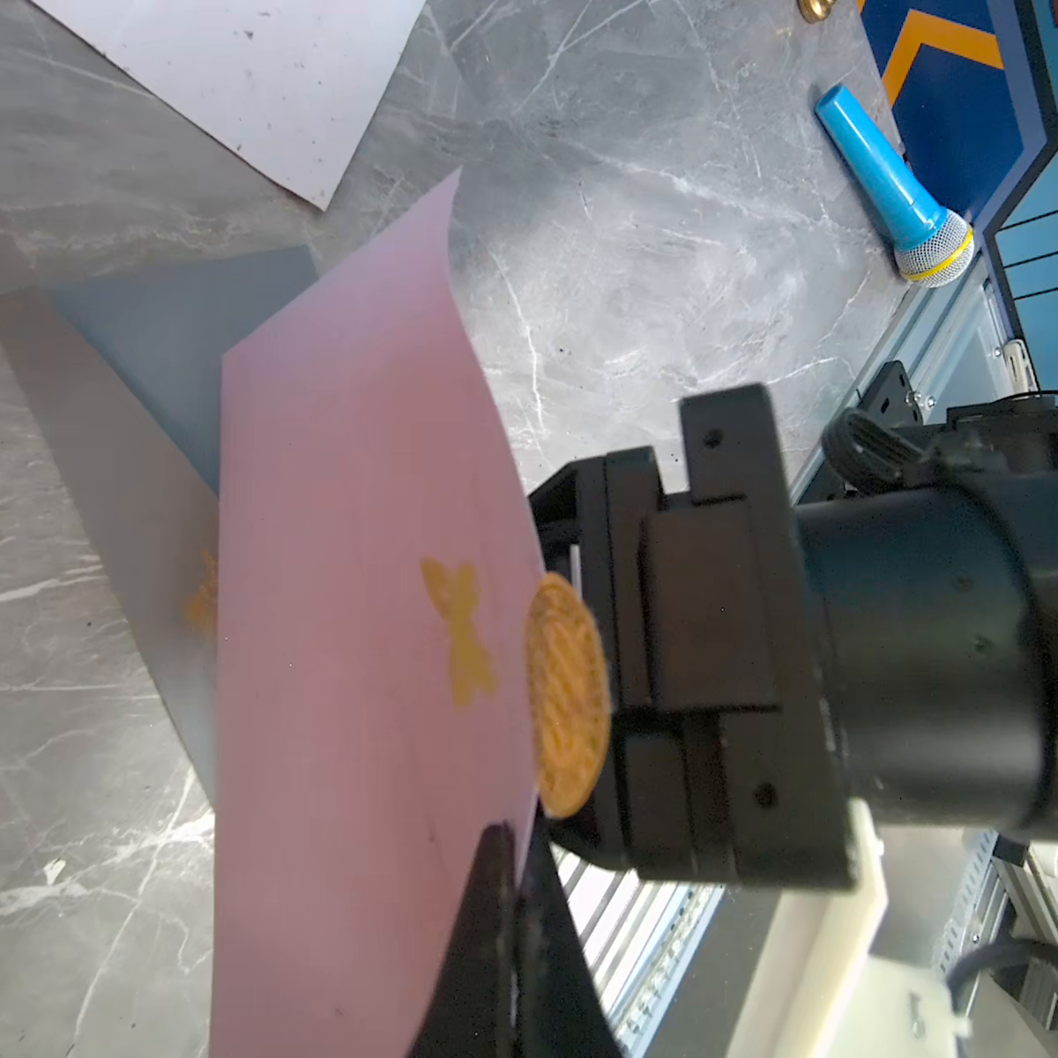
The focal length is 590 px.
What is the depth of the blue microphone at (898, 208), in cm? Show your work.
Actual size ~ 16.3 cm
Opposite edges: (818, 118), (958, 276)
Size in pixels = sqrt((958 - 818)**2 + (276 - 118)**2) = 211 px
Distance from the camera = focal length * actual size / size in pixels = 590 * 16.3 / 211 = 45.6 cm
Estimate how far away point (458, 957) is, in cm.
6.8
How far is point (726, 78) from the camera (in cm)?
38.4
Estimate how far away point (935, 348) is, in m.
0.536
